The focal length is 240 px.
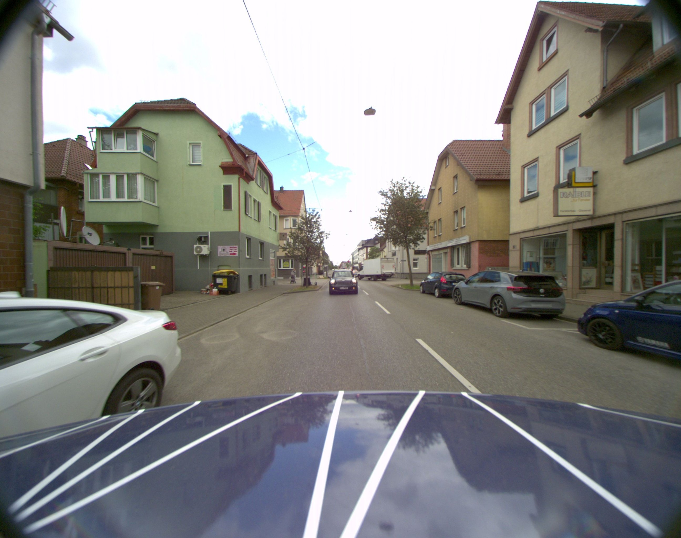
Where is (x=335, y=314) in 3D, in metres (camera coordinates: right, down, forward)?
(-0.24, 1.57, 8.79)

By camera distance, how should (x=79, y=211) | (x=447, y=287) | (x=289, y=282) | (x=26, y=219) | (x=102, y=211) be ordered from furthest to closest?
(x=289, y=282) → (x=79, y=211) → (x=102, y=211) → (x=447, y=287) → (x=26, y=219)

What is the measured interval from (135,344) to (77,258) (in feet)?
32.1

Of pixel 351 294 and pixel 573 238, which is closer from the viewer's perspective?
pixel 573 238

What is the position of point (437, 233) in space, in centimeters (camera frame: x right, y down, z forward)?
(921, -372, 2306)

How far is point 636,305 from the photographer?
416 centimetres

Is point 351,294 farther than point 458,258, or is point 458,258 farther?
point 458,258

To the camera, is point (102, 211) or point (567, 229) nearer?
point (567, 229)

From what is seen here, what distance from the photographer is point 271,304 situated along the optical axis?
1222 centimetres

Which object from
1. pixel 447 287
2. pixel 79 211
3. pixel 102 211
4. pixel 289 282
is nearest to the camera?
pixel 447 287

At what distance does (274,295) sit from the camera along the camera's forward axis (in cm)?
1530

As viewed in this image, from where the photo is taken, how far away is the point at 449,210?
67.4 ft

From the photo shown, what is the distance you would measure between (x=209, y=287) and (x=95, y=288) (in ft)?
22.5

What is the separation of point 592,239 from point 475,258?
655 centimetres

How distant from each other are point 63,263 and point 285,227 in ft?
97.0

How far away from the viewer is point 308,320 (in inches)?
316

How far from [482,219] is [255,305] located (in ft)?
50.1

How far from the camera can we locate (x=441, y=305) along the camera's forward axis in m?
10.9

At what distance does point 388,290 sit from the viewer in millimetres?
18038

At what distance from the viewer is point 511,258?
13.1m

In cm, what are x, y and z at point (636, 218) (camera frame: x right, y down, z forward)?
(929, -166, 754)

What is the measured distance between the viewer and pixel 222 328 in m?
7.25

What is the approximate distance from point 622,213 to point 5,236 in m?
16.2
